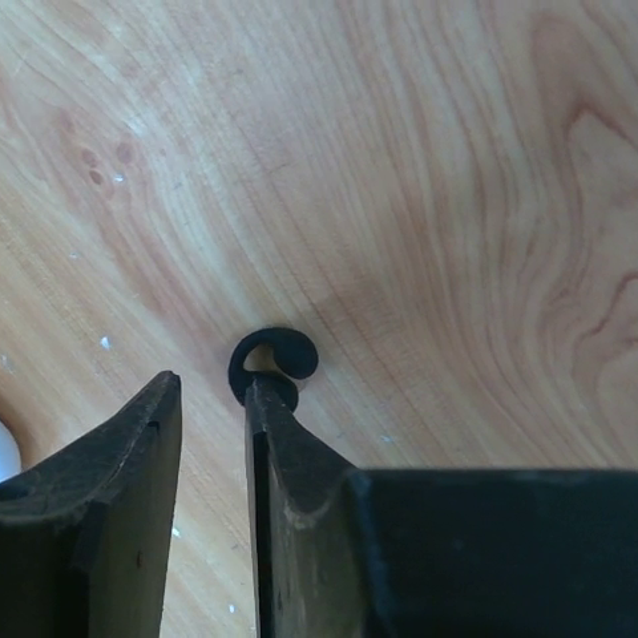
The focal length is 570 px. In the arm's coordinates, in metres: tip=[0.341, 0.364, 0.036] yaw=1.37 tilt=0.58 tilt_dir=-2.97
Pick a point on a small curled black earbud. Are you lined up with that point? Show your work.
Small curled black earbud: pixel (293, 346)
Going straight down, the gripper lands at: (230, 355)
Error right in the image ~ 0.019 m
Error up in the image ~ 0.006 m
Image right, in the arm's axes = (cos(yaw), sin(yaw)) = (cos(1.37), sin(1.37)) = (0.199, 0.980)
Image up, in the arm's axes = (-sin(yaw), cos(yaw)) = (-0.980, 0.199)
Move = error right * image right + error up * image up = 0.019 * (0.199, 0.980) + 0.006 * (-0.980, 0.199) = (-0.002, 0.020) m
New position = tip + move = (0.341, 0.364) + (-0.002, 0.020) = (0.339, 0.384) m
Length of the move = sqrt((-0.002)**2 + 0.020**2) = 0.02010 m
Lined up (within 0.02 m)? 0.02010 >= 0.02, so no
